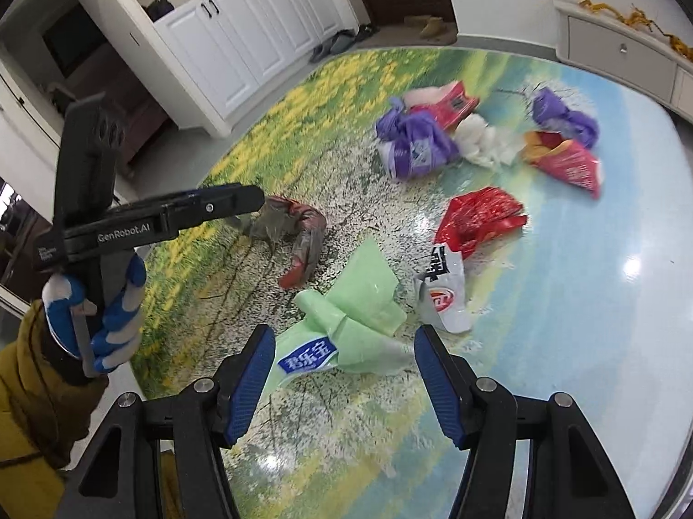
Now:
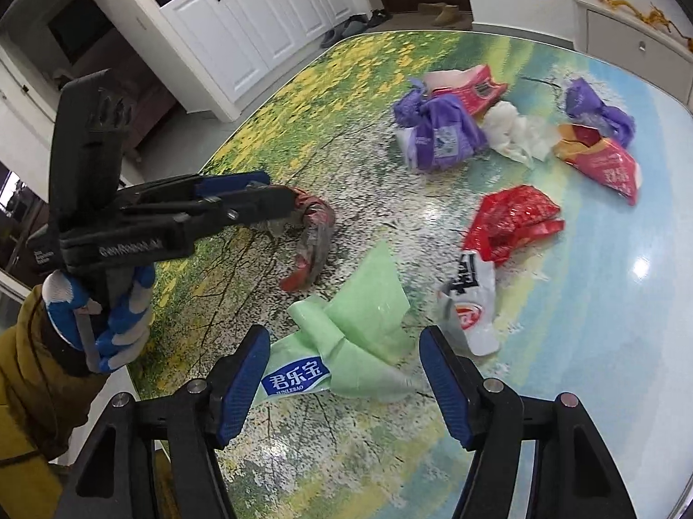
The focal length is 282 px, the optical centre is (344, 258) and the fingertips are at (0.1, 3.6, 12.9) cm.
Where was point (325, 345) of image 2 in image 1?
[331, 325]
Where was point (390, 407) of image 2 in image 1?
[379, 384]
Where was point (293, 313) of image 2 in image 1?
[299, 300]
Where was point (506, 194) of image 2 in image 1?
[474, 195]
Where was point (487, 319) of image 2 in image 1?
[459, 302]
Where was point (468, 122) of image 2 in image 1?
[440, 135]
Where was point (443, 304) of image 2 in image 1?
[418, 289]
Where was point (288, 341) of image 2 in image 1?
[294, 329]
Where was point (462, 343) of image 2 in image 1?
[438, 323]
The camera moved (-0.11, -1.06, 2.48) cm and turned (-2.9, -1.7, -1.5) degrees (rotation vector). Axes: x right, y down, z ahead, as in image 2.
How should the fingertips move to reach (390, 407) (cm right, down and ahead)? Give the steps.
In image 1: (379, 384)
Lens distortion: too large to triangulate
Estimated depth ≈ 12.5 cm
Right of the camera ≈ 2.3 cm
Down from the camera ≈ 7.4 cm
Offset = (right, down, depth) − fingertips = (2.3, 7.4, 12.5) − (0.1, 3.6, 12.9) = (2.2, 3.8, -0.4) cm
Between the fingers? no
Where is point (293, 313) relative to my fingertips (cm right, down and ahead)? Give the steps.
In image 1: (299, 300)
Lens distortion: small
With the camera's turn undone = (299, 300) rotated by (2.9, 1.7, 1.5) degrees = (307, 284)
Parallax in y = 284 − 313 = -29 px
Pixels from centre = 284 − 258 = 26 px
Depth = (focal length × move down − pixels from centre × move ahead) ÷ parallax = (282 × (-1.06) − 26 × 2.48) ÷ (-29) = (-298.92 − 64.48) ÷ (-29) = -363.4 ÷ (-29) = 12.5 cm
Right of the camera = (x − centre x) × depth ÷ focal length = (293 − 344) × 12.5 ÷ 282 = -2.3 cm
Down from the camera = (y − centre y) × depth ÷ focal length = (313 − 258) × 12.5 ÷ 282 = 2.4 cm
Offset = (right, down, depth) − fingertips = (-2.3, 2.4, 12.5) − (0.1, 3.6, 12.9) = (-2.4, -1.2, -0.4) cm
Between the fingers? maybe
